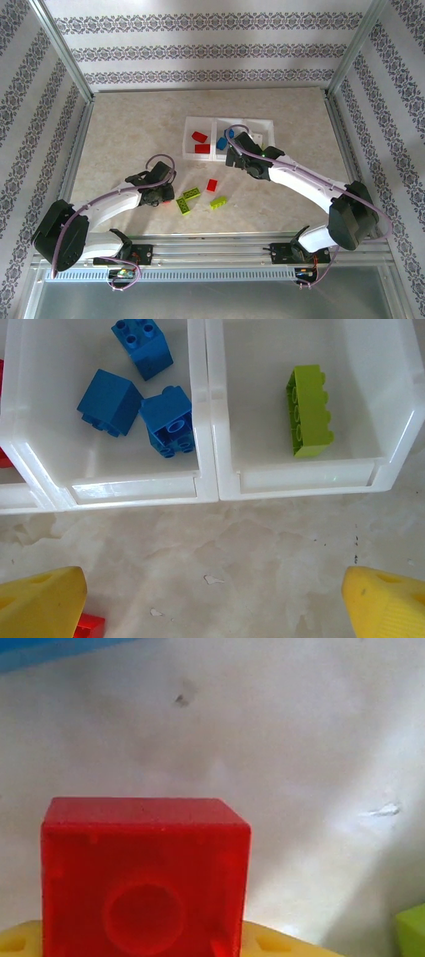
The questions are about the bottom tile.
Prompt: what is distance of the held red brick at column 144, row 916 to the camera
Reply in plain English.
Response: Roughly 7.3cm from the viewpoint.

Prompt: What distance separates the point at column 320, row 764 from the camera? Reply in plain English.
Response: Its depth is about 11.7cm.

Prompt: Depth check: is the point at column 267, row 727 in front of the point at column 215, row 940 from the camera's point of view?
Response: no

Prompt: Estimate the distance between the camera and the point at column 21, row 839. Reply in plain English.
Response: Around 10.0cm.

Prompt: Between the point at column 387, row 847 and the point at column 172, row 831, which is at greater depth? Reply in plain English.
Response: I think the point at column 387, row 847.

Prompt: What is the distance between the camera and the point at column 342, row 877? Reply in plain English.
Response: It's about 12.5cm away.

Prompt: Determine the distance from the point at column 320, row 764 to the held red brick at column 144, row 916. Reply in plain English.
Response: 6.2cm or so.

